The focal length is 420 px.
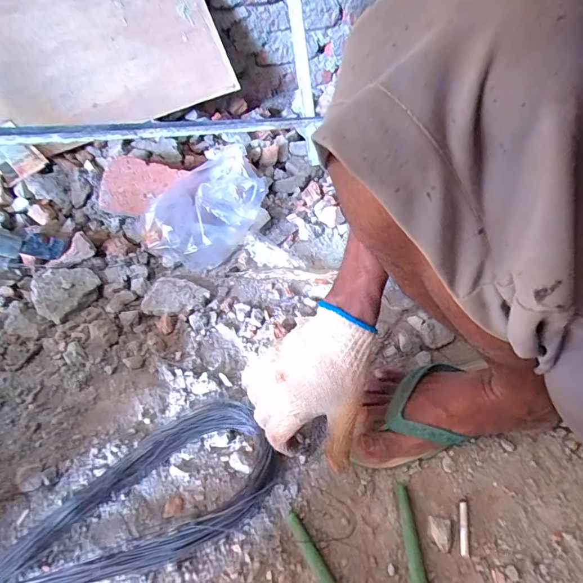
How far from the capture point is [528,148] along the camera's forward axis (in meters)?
0.140

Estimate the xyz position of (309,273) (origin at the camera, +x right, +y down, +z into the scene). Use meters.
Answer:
(0.030, -0.030, 0.704)

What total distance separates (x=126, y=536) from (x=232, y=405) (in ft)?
0.543

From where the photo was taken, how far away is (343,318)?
41.3cm

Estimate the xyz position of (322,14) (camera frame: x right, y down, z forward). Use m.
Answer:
(0.088, -0.782, 1.175)

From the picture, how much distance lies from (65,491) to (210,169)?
522mm

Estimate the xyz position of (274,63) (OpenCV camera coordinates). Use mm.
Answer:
(-47, -628, 1144)

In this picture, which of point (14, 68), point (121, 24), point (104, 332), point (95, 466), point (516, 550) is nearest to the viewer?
point (516, 550)

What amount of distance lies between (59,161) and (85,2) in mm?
273

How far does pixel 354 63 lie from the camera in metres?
0.171

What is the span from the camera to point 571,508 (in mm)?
433

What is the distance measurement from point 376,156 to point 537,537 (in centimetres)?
45.2

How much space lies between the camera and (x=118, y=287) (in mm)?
662

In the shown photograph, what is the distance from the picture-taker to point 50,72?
70.3 centimetres

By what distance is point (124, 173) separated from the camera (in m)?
0.724

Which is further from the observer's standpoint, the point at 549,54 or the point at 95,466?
the point at 95,466

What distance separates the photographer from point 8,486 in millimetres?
441

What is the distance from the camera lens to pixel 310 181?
93.1cm

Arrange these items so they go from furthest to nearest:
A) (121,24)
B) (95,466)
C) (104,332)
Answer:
(121,24)
(104,332)
(95,466)

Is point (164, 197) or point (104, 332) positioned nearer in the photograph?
point (104, 332)

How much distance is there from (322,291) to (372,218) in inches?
19.53

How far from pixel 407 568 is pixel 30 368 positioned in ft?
1.675

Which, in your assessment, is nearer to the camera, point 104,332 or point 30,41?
point 104,332
